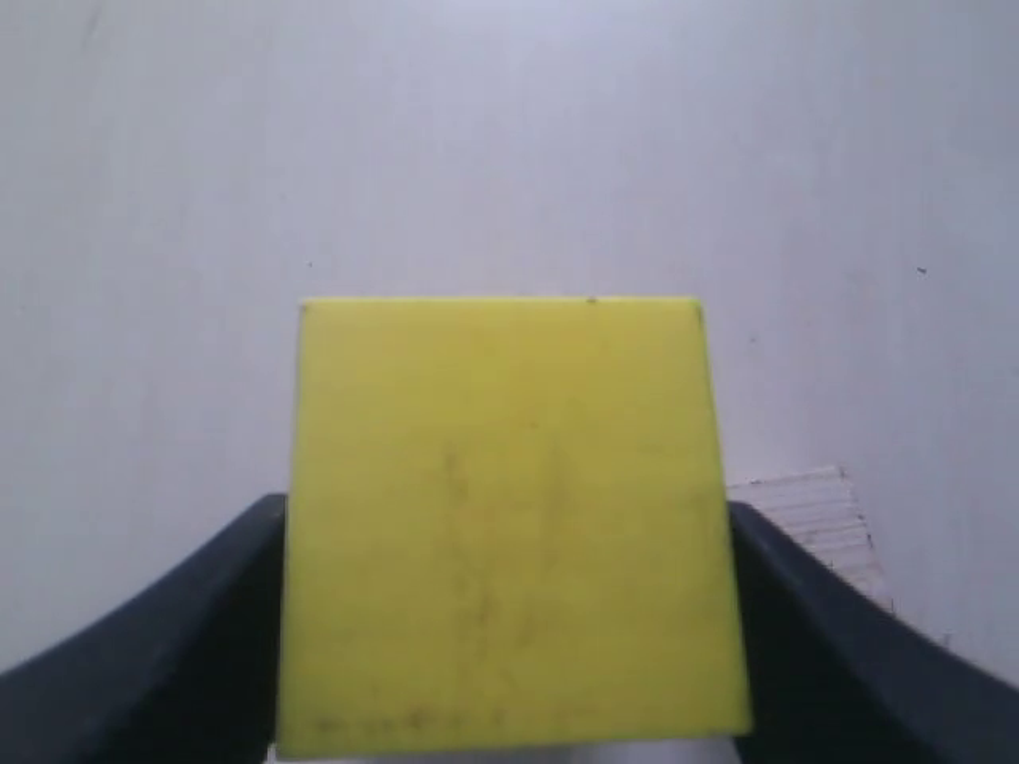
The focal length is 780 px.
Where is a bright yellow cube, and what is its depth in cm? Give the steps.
Position in the image: (511, 556)
Edge pixels: (289, 528), (727, 526)
Apparent size = sqrt((727 - 289)^2 + (528 - 526)^2) = 438 px
Real size: about 5.8 cm
Depth = focal length * real size / apparent size = 780 * 5.8 / 438 = 10.3 cm
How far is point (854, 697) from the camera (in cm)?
7.3
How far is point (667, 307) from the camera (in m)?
0.116
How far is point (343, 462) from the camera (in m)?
0.104
